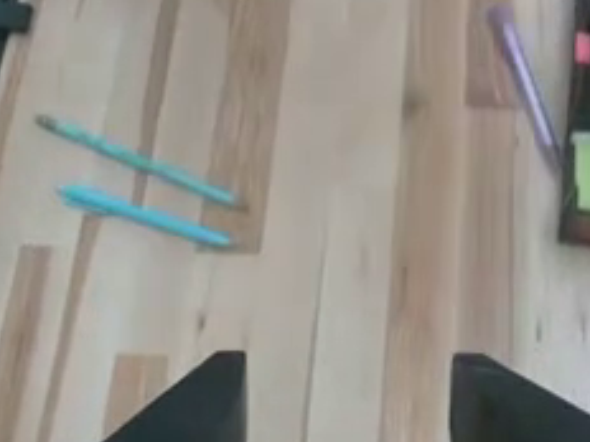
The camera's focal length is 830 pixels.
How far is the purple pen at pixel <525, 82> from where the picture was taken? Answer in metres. 0.582
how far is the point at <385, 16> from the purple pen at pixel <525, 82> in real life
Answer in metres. 0.115
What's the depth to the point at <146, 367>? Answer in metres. 0.541
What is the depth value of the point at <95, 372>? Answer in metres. 0.545
